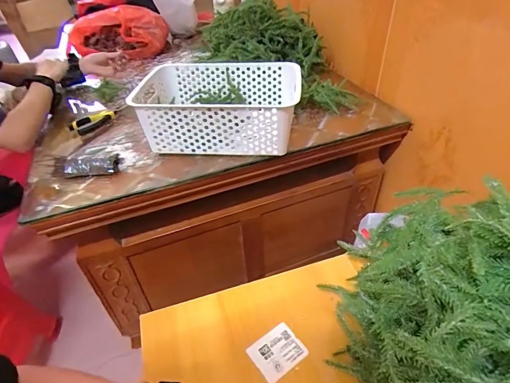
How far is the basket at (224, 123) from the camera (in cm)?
67.4
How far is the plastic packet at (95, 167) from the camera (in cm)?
61.7
